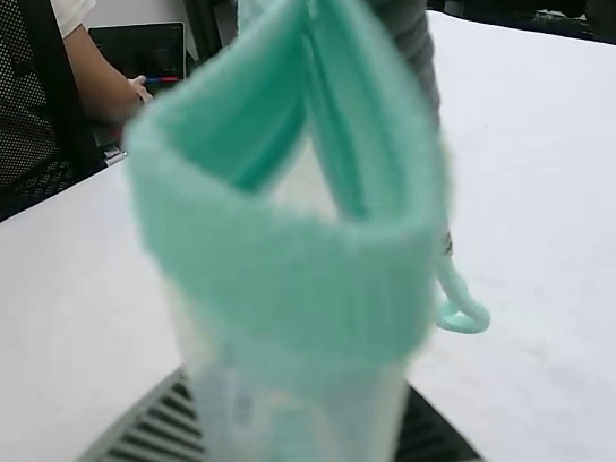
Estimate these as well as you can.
(1) Looking at this photo, is the spot at pixel [31, 250] or the spot at pixel [126, 332] farther from where the picture was taken? Return JSON.
Solution: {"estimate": "spot at pixel [31, 250]"}
(2) The spot at pixel [614, 401] or the spot at pixel [485, 262]: which one is nearer the camera? Return JSON.
Solution: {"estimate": "spot at pixel [614, 401]"}
(3) Range to the spot at pixel [454, 384]? (Unit: m) Return JSON.
Solution: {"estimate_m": 0.262}
(4) Quick one: depth of the spot at pixel [566, 393]? (Unit: m) Return JSON.
Solution: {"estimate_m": 0.253}
